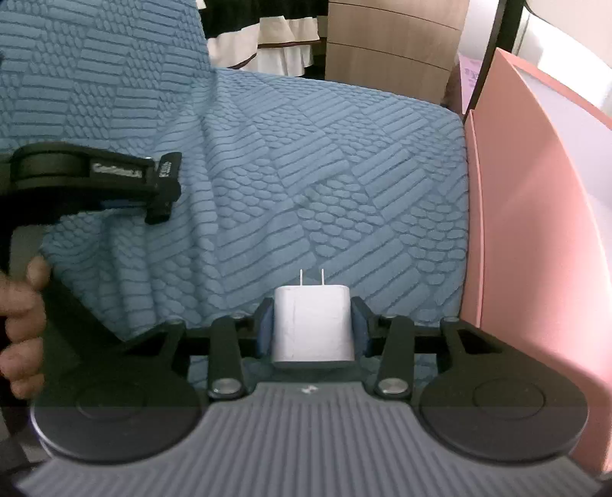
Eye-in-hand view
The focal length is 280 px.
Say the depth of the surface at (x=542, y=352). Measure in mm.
74 mm
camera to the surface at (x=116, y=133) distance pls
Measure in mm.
257 mm
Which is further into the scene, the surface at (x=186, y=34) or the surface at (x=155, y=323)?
the surface at (x=186, y=34)
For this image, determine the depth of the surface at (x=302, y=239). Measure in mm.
211 mm
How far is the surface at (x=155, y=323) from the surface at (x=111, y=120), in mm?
243 mm
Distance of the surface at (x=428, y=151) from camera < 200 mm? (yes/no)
no
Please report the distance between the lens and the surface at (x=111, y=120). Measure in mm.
247 mm
